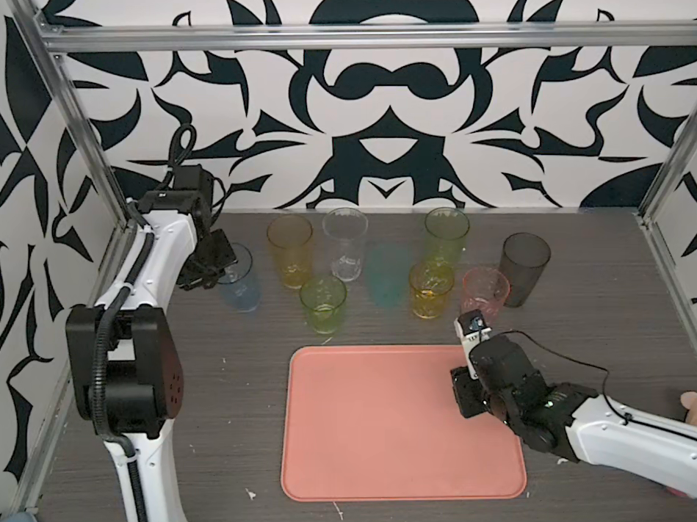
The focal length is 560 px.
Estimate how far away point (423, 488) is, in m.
0.848
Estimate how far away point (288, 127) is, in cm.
112.3
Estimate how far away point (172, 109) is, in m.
1.080
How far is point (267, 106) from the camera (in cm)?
108.2
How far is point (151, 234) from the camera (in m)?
0.649
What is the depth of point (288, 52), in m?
1.002
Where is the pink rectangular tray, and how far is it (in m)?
(391, 429), 0.913 m
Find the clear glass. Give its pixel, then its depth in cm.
(344, 229), 103.8 cm
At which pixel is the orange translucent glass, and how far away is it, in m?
(291, 233), 1.016 m
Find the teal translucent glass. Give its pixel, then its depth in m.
(388, 277), 1.015 m
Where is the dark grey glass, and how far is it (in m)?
(524, 255), 0.993 m
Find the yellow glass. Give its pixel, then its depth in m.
(430, 282), 1.051 m
